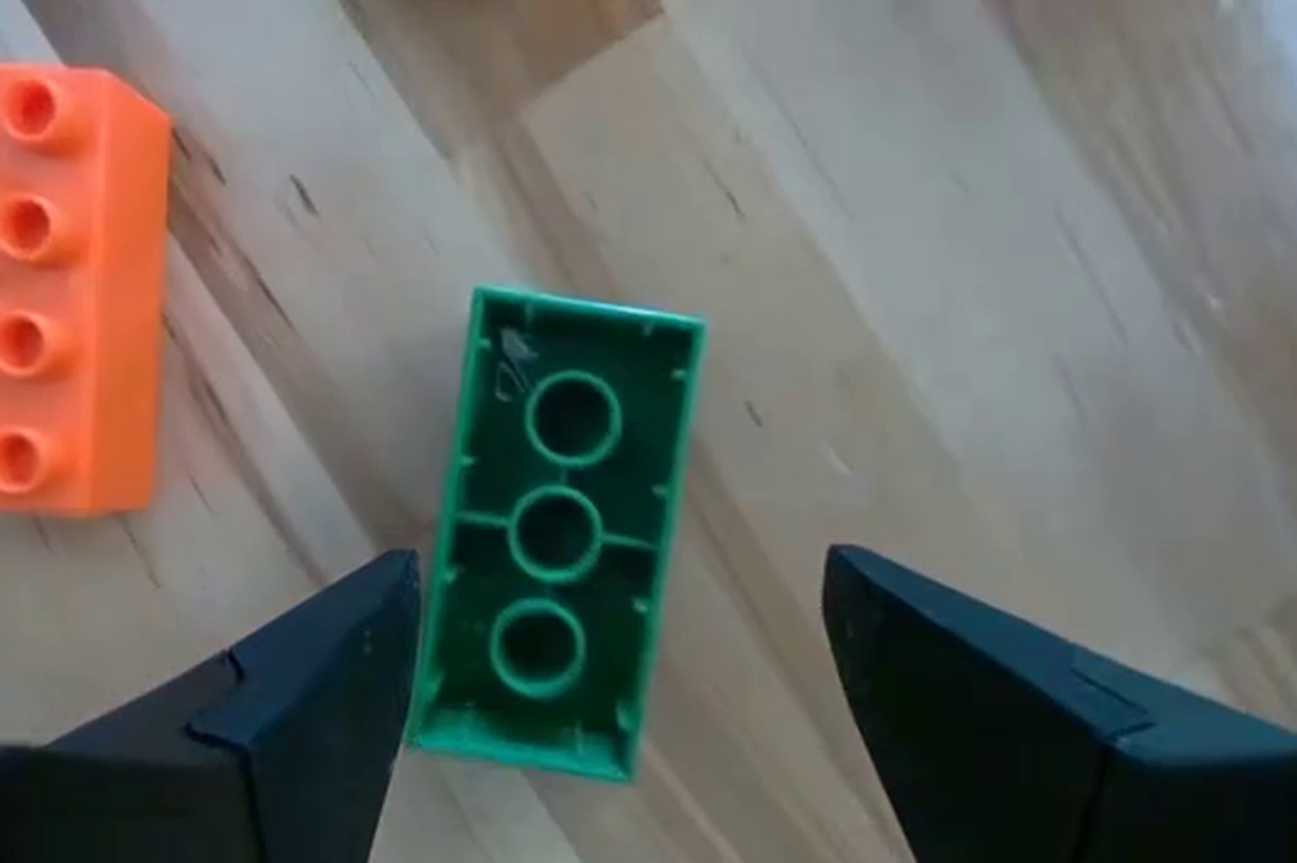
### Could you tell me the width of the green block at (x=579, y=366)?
Somewhere near 0.031 meters.

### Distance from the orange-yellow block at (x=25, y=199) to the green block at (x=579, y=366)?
approx 0.080 meters

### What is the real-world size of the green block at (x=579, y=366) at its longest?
Roughly 0.064 meters at its longest.

